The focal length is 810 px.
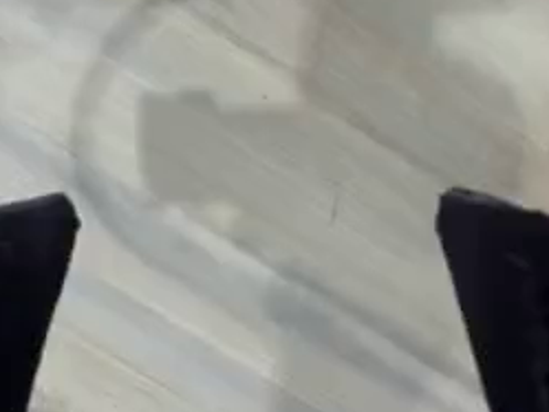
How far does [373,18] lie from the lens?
400 mm

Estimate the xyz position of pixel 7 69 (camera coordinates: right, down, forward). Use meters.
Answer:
(-0.135, -0.069, 0.399)

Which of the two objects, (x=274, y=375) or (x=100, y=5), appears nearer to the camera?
(x=100, y=5)

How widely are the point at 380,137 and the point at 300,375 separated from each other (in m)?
0.144

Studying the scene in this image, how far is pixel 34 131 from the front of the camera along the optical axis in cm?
41.0

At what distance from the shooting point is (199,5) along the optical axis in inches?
15.50

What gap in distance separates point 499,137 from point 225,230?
151mm

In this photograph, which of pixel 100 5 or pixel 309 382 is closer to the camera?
pixel 100 5

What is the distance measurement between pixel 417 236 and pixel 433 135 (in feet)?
0.185

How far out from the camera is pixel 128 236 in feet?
1.412

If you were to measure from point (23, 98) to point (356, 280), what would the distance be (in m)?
0.201

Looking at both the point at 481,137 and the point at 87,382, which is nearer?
the point at 481,137

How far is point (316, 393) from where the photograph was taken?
0.466 meters

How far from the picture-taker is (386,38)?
0.403 meters

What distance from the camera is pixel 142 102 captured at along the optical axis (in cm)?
40.8

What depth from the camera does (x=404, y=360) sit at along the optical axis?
46.1cm

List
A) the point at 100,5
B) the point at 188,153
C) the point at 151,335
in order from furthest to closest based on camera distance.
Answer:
the point at 151,335 → the point at 188,153 → the point at 100,5

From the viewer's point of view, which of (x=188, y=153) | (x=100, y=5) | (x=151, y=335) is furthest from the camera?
(x=151, y=335)

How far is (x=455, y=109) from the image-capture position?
0.416 metres

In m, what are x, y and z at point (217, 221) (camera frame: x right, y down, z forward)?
(-0.031, 0.008, 0.430)

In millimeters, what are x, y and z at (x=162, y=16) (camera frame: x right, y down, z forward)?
(-56, -95, 395)

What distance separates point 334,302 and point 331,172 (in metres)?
0.075
